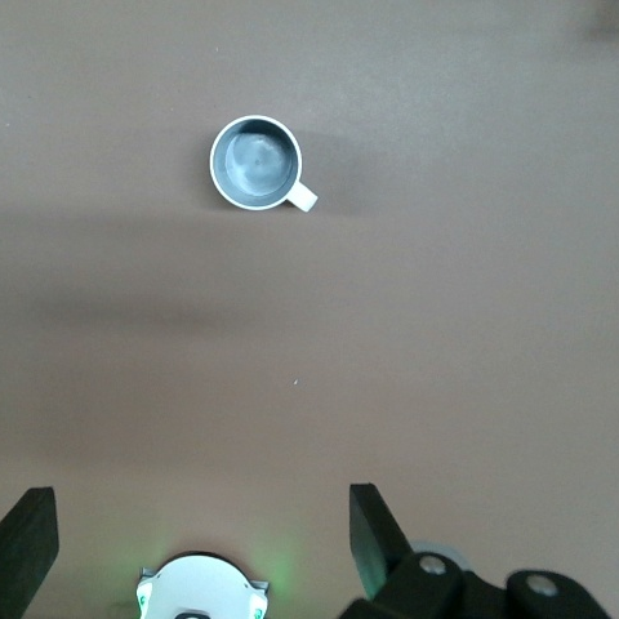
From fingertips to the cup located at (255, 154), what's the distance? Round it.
0.43 m
